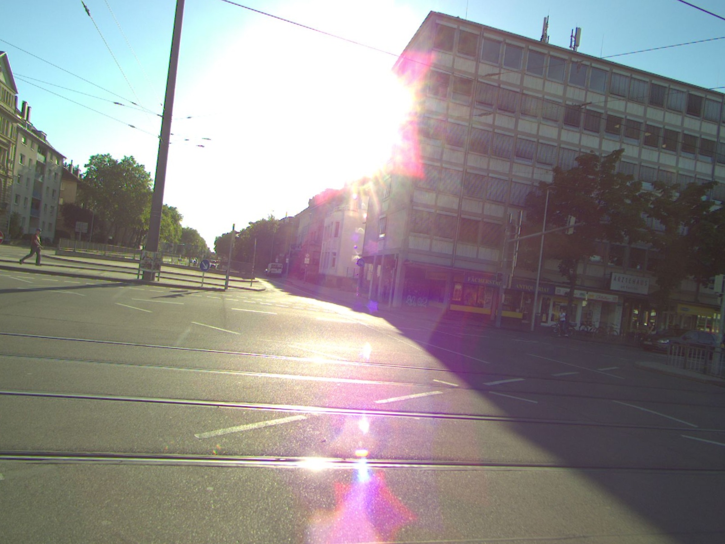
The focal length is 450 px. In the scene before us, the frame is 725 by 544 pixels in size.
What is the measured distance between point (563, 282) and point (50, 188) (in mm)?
81503

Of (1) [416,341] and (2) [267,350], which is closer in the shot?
(2) [267,350]

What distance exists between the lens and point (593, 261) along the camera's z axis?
35.8 m

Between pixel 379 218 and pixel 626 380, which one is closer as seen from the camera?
pixel 626 380

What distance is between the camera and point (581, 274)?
112 feet

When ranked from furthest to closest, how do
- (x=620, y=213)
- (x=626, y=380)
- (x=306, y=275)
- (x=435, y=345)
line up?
(x=306, y=275) → (x=620, y=213) → (x=435, y=345) → (x=626, y=380)

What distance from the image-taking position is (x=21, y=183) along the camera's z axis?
63.0 meters

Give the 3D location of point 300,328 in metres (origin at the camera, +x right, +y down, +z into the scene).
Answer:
(-1.73, 1.52, 12.45)

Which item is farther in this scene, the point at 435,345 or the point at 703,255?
the point at 703,255

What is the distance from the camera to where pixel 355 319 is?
1810 cm

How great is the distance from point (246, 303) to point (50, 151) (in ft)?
249

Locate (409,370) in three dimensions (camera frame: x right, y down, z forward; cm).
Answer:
(91, 182, 857)

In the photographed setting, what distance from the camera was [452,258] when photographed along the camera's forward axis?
103 ft

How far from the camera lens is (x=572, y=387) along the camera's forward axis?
355 inches

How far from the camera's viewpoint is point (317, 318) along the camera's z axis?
16.2 m

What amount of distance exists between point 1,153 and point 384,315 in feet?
190

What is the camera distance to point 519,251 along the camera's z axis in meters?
32.7

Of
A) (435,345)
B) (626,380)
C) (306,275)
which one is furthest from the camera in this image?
(306,275)

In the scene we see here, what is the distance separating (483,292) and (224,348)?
2728 centimetres

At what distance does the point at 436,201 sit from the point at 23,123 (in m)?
58.8

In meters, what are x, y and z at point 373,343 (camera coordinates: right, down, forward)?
(0.27, 1.78, 11.55)

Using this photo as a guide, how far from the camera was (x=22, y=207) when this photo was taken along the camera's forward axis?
66.0 metres

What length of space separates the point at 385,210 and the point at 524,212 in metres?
10.5
